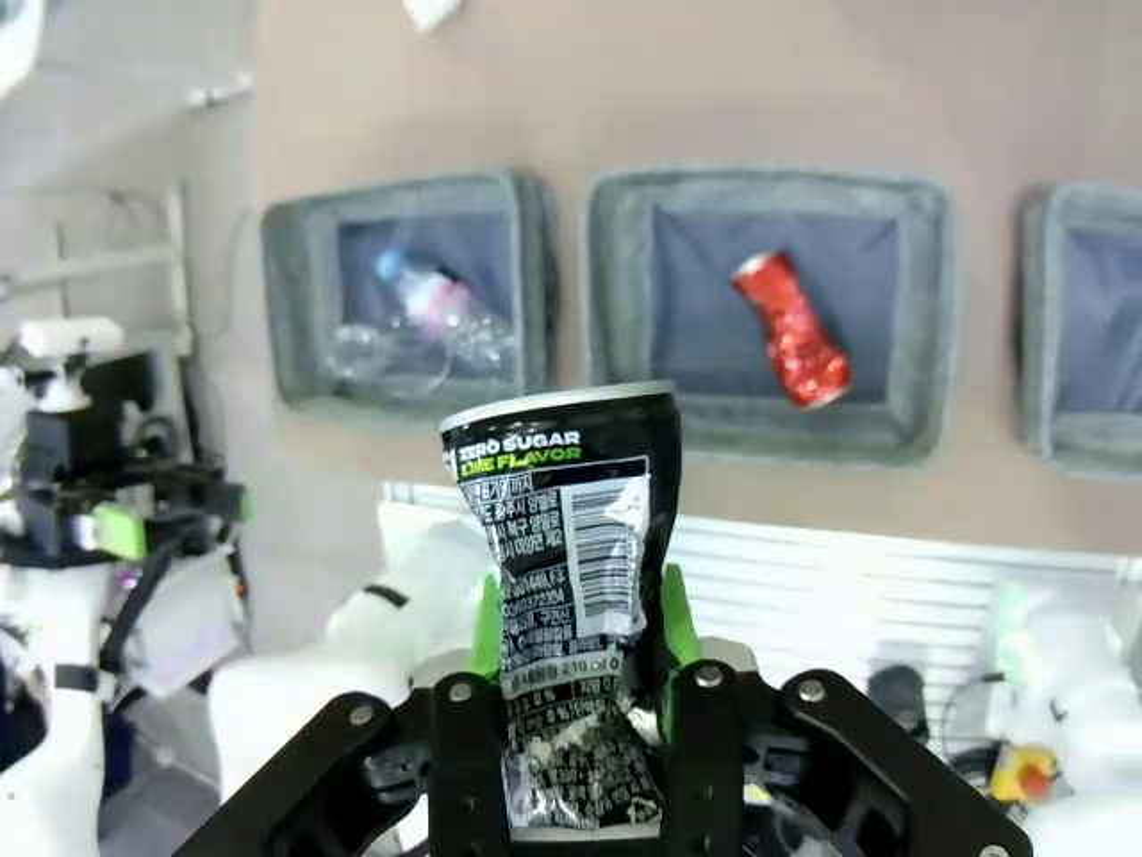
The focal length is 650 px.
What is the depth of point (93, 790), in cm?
40.2
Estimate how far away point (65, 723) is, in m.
0.41
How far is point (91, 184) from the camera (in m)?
2.01
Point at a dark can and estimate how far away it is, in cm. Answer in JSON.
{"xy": [568, 477], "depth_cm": 11.0}
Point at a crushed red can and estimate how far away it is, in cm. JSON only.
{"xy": [810, 366], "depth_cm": 48.5}
